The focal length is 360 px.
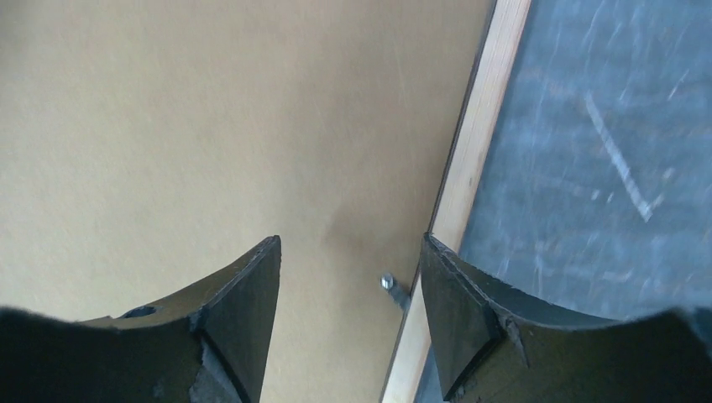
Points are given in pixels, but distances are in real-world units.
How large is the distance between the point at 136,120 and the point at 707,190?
308 mm

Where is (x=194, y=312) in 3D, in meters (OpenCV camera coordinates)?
(-0.032, 0.022, 0.073)

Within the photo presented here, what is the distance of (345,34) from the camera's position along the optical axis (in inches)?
7.71

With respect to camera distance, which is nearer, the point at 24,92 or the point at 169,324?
the point at 169,324

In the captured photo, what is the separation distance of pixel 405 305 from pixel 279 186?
3.77 inches

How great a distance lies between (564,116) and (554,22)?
0.048 metres

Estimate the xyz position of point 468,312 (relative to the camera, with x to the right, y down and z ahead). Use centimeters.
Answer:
(2.7, 2.6, 8.6)

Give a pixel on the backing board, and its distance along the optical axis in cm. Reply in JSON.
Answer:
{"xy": [210, 110], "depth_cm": 20.8}

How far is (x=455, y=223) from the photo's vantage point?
7.58 inches

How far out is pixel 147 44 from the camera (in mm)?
211

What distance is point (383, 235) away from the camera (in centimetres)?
19.8

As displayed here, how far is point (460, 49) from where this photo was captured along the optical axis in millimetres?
188

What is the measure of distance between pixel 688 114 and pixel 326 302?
20.7 centimetres

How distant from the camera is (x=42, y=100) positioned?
219 millimetres

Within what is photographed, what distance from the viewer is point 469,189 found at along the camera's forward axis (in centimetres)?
19.2

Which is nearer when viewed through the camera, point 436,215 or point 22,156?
point 436,215

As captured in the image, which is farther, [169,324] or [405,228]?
[405,228]

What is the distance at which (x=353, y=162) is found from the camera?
0.198 m
